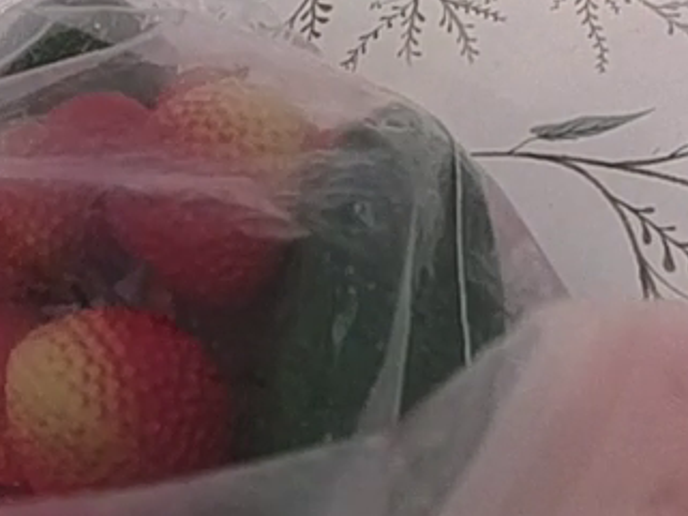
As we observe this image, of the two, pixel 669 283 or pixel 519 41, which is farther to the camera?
pixel 519 41

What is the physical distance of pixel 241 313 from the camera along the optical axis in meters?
0.131

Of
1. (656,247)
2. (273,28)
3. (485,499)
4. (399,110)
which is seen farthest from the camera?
(273,28)

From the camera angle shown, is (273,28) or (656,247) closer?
(656,247)

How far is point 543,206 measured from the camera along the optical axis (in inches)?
6.22

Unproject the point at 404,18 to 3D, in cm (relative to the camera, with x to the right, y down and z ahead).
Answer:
(1.9, -7.5, 22.0)

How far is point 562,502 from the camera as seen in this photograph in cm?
11.2

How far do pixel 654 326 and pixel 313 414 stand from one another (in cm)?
6.6

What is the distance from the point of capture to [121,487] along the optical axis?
0.376 ft

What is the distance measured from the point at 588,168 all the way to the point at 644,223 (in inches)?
0.80

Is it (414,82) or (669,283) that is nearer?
(669,283)

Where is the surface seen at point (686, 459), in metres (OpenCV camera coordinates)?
(0.058, 0.033, 0.111)

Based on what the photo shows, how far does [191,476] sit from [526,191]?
9.6 centimetres

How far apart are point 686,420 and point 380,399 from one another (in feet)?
0.178

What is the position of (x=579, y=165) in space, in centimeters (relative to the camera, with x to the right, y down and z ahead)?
(5.3, -2.1, 15.9)

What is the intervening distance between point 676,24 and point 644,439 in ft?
0.358

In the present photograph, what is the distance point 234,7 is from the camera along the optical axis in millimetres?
277

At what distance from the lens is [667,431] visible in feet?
0.378

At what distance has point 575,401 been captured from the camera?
0.123m

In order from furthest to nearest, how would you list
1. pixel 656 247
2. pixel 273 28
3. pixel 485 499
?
pixel 273 28 > pixel 656 247 > pixel 485 499

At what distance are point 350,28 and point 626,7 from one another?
3.52 inches

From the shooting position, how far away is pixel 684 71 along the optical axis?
15.8 cm

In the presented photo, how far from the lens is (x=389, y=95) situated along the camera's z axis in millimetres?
200
